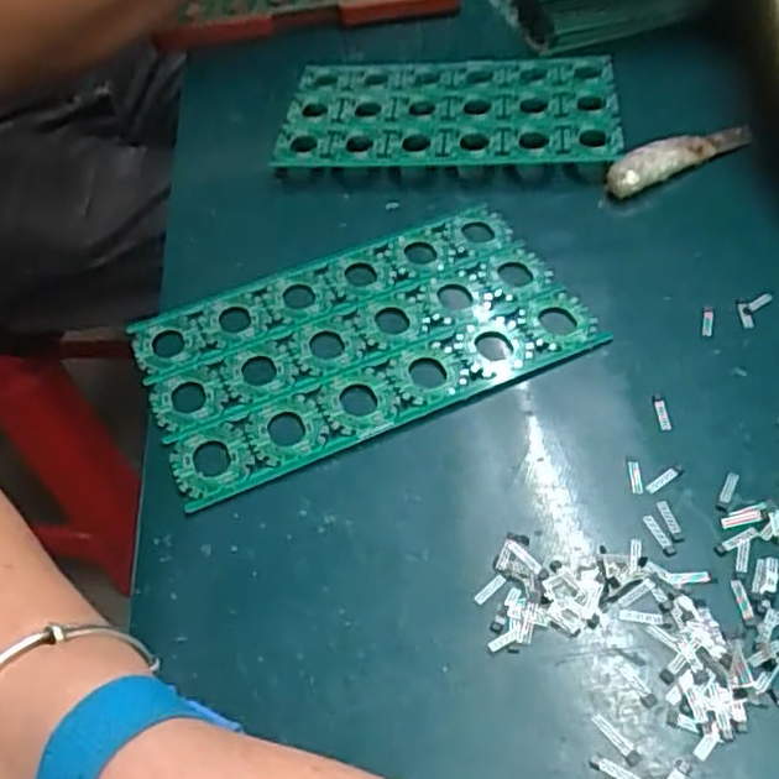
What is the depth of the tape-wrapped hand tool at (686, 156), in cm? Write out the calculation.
Opposite edges: (606, 188), (748, 125)
Physical size across the view ≈ 8.9 cm
Apparent size = √((748 - 606)² + (188 - 125)²) = 155 px
Focal length ≈ 790 px
Distance = focal length · physical size / apparent size = 790 · 8.9 / 155 = 45.4 cm
